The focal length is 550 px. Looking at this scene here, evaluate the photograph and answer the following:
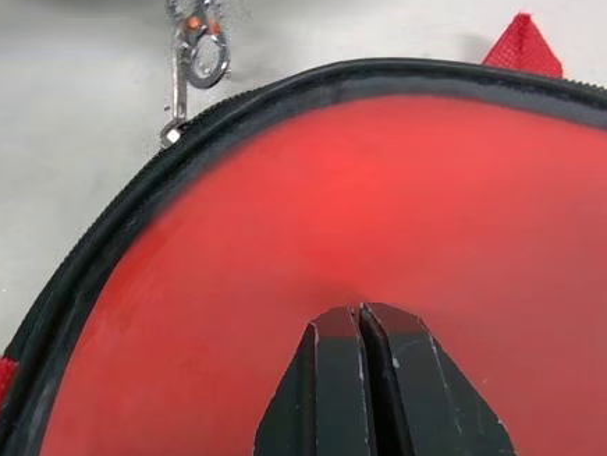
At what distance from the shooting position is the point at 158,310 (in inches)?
4.04

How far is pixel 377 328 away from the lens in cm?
8.1

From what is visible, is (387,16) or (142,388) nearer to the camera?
(142,388)

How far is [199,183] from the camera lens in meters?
0.12

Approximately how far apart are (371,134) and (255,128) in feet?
0.08

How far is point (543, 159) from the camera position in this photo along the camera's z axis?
0.404 feet

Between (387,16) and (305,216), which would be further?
(387,16)

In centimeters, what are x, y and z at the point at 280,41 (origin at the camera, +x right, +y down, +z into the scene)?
(-0.7, -5.3, 15.9)

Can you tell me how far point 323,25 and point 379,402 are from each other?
12.2cm

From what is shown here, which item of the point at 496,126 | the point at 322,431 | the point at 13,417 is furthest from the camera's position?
the point at 496,126

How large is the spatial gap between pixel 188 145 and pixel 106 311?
0.04 m

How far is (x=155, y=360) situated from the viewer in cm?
9.8

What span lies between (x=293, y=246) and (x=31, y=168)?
0.256ft

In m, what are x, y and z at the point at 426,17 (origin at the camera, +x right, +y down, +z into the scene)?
(0.036, -0.061, 0.166)

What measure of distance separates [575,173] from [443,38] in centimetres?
6.2

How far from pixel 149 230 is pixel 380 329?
5.3cm

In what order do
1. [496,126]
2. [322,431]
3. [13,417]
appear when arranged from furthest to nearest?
1. [496,126]
2. [13,417]
3. [322,431]

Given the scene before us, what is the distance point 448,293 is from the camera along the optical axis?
10.7cm

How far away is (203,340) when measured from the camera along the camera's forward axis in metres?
0.10

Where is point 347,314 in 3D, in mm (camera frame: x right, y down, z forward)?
(7, 14, 88)

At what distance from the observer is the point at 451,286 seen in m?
0.11

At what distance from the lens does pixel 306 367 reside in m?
0.07
